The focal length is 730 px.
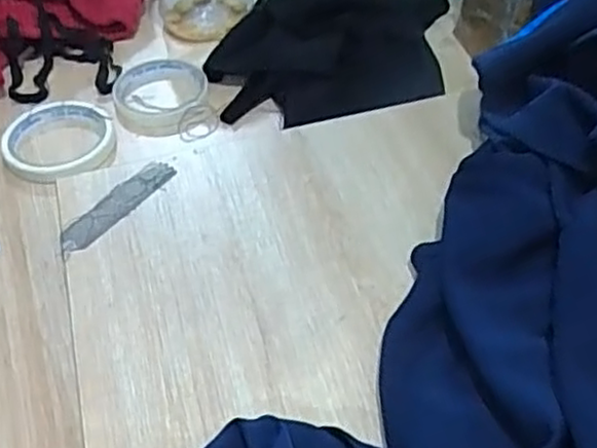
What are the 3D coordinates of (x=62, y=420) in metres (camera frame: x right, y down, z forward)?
(-0.146, 0.122, 0.442)

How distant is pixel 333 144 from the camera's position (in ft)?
1.81

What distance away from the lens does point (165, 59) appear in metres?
0.69

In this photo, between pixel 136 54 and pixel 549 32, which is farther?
pixel 136 54

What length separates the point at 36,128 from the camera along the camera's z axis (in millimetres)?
629

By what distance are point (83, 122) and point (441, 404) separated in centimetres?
41.3

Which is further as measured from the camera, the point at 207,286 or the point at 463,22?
the point at 463,22

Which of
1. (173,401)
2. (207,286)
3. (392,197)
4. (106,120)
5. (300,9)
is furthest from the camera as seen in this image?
(300,9)

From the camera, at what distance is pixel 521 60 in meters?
0.51

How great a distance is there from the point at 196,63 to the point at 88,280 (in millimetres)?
293

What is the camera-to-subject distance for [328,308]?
1.464 ft

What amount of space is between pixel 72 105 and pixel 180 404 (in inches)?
13.60

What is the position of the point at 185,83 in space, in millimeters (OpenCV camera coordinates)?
(-105, -130, 667)

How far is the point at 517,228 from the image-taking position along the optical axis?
439mm

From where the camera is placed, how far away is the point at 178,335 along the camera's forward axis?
440 mm

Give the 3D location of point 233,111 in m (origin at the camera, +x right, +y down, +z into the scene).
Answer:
(-0.058, -0.100, 0.643)

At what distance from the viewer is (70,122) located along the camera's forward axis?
637 millimetres

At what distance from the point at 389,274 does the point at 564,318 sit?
10.8cm

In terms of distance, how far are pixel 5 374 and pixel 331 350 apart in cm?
21.8

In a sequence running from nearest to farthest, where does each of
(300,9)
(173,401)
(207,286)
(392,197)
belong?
(173,401), (207,286), (392,197), (300,9)

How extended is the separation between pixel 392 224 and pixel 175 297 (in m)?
0.15

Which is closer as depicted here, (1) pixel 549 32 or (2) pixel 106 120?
(1) pixel 549 32

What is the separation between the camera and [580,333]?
38.6 centimetres
